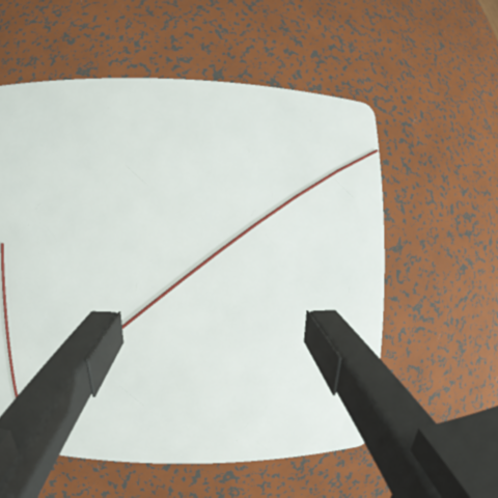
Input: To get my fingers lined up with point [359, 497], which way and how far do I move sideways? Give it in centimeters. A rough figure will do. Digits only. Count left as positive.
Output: -16
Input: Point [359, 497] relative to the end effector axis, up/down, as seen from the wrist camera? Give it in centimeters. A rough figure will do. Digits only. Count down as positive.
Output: 27
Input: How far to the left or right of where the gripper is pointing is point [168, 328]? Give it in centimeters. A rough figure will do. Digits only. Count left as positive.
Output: 4
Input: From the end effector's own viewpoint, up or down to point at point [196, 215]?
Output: up
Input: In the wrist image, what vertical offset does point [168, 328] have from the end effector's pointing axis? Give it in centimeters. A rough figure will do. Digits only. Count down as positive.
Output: 7
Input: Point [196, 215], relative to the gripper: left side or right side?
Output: left
